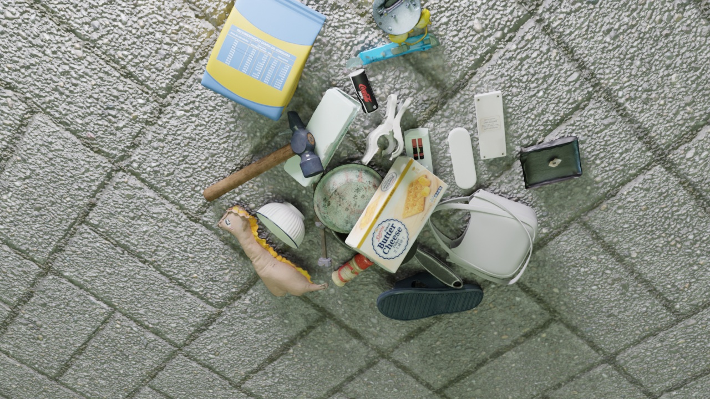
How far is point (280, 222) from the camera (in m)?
1.076
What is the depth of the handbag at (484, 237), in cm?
109.1
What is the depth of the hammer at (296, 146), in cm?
103.7
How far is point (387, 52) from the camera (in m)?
0.931
